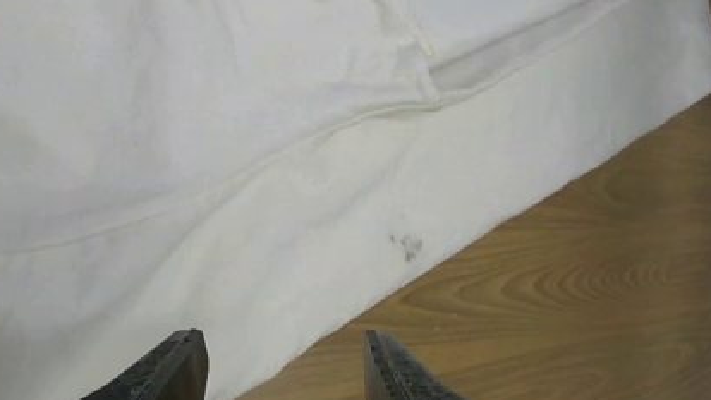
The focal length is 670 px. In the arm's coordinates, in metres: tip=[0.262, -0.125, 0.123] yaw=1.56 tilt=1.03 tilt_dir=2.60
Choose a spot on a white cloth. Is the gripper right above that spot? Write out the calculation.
White cloth: pixel (189, 114)
Where the gripper would land: (100, 306)
Error right in the image ≈ 0.035 m
Error up in the image ≈ 0.068 m
Image right, in the arm's axes = (cos(yaw), sin(yaw)) = (cos(1.56), sin(1.56)) = (0.011, 1.000)
Image up, in the arm's axes = (-sin(yaw), cos(yaw)) = (-1.000, 0.011)
Move = error right * image right + error up * image up = 0.035 * (0.011, 1.000) + 0.068 * (-1.000, 0.011) = (-0.068, 0.036) m
New position = tip + move = (0.262, -0.125) + (-0.068, 0.036) = (0.194, -0.089) m
Length of the move = sqrt((-0.068)^2 + 0.036^2) = 0.077 m
Lined up (within 0.02 m)? 0.077 >= 0.02, so no
